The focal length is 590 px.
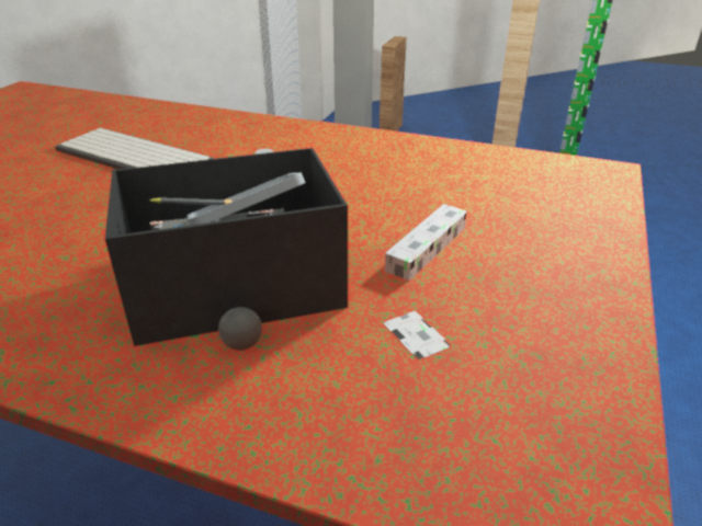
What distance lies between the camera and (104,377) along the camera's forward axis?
741 mm

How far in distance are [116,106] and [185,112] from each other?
0.201m

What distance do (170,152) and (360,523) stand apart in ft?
3.134

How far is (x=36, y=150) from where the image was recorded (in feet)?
4.382

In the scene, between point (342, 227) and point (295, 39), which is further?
point (295, 39)

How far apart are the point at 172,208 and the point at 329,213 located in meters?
0.288

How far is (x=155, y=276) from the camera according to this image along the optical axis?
740 millimetres

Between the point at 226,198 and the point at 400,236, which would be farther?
the point at 400,236

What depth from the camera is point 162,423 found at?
0.679m

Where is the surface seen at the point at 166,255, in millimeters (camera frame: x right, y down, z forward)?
(-230, -9, 729)

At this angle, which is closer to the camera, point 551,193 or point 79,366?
point 79,366

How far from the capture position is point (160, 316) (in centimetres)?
77.4

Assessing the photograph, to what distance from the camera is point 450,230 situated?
3.247 ft

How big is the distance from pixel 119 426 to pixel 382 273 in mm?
443

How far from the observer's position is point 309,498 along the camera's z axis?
599mm

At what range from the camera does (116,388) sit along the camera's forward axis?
28.55 inches

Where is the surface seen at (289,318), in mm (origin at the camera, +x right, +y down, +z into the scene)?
(-89, 79, 838)
